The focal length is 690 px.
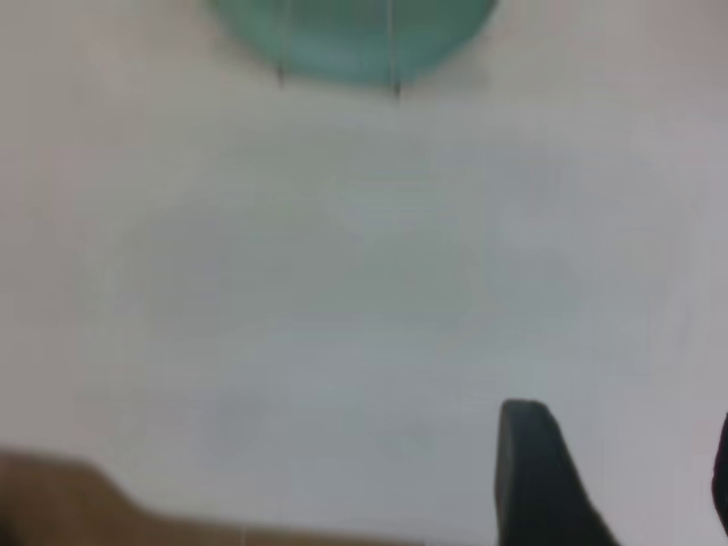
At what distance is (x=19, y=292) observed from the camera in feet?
1.433

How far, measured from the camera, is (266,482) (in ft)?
1.304

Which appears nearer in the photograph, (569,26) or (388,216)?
(388,216)

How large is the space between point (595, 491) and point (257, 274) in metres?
0.242

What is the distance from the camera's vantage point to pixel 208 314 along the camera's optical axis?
0.436 meters

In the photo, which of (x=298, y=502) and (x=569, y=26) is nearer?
(x=298, y=502)

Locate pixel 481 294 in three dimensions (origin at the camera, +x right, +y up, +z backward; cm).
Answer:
(8.0, -1.0, -44.9)

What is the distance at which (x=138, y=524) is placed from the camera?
1.267 feet

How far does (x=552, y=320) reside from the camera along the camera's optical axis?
1.457 ft

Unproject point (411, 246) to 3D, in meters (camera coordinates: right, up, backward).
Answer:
(0.036, 0.022, -0.460)

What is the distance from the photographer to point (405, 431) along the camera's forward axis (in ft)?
1.353

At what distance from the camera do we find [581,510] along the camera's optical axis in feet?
0.296

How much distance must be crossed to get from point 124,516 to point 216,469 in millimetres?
55

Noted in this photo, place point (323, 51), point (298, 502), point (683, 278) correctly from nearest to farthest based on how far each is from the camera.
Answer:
1. point (298, 502)
2. point (683, 278)
3. point (323, 51)

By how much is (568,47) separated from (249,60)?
0.784ft

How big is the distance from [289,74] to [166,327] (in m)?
0.206

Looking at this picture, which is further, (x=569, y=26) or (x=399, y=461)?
(x=569, y=26)

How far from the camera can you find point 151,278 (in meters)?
0.444

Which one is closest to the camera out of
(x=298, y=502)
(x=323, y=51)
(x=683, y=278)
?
(x=298, y=502)

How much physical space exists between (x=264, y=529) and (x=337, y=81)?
12.21 inches

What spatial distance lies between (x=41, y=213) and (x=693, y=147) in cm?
45.1

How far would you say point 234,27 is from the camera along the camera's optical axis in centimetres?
51.7

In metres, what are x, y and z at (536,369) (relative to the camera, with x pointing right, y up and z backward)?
(0.111, -0.056, -0.431)
